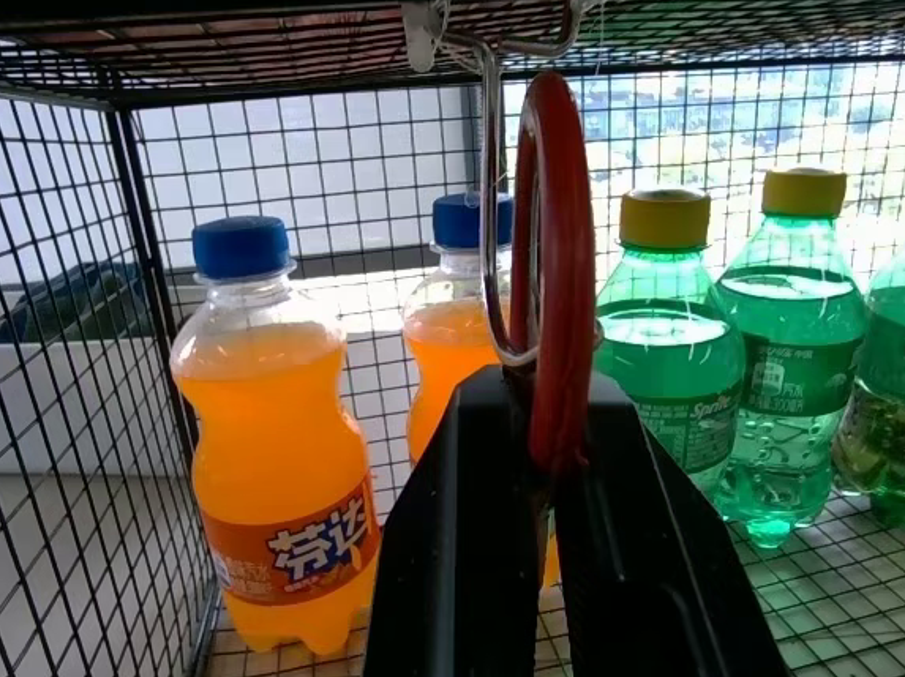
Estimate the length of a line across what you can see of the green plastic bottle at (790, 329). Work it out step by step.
Physical size ≈ 15.8 cm
Edge pixels: (789, 534), (792, 171)
Size in pixels = sqrt((792 - 789)^2 + (534 - 171)^2) = 363 px
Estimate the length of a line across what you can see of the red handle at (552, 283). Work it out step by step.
Physical size ≈ 4.1 cm
Edge pixels: (552, 73), (552, 469)
Size in pixels = 469 - 73 = 396 px
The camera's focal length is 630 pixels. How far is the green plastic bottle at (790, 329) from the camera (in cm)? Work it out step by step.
Depth = focal length * physical size / size in pixels = 630 * 15.8 / 363 = 27.4 cm
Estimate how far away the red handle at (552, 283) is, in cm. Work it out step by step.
Depth = focal length * physical size / size in pixels = 630 * 4.1 / 396 = 6.5 cm
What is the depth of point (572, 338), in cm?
6.4
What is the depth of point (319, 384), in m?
0.216
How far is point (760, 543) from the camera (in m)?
0.285
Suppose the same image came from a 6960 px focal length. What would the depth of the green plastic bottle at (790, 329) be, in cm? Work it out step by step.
Depth = focal length * physical size / size in pixels = 6960 * 15.8 / 363 = 302.9 cm
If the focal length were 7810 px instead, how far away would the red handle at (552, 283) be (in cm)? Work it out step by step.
Depth = focal length * physical size / size in pixels = 7810 * 4.1 / 396 = 80.9 cm
